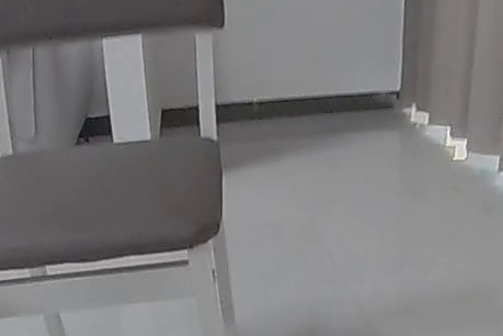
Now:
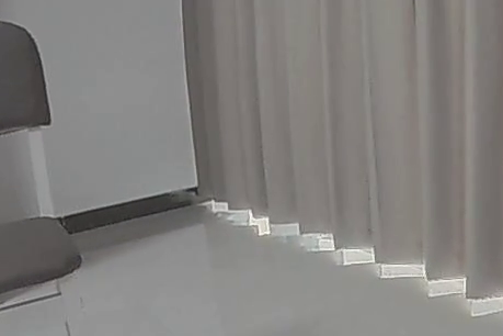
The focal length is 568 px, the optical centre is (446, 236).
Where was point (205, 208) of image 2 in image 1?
[404, 114]
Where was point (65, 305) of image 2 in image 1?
[193, 277]
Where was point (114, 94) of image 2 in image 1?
out of view
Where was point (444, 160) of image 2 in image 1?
out of view
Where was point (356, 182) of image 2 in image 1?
out of view
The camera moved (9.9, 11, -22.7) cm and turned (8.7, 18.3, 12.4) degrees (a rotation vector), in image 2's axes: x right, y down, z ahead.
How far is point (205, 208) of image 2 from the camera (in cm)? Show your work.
In image 1: (404, 114)
Lens distortion: too large to triangulate
Depth ≈ 276.5 cm
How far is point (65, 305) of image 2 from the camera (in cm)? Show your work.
In image 1: (193, 277)
Lens distortion: too large to triangulate
Depth ≈ 69.2 cm
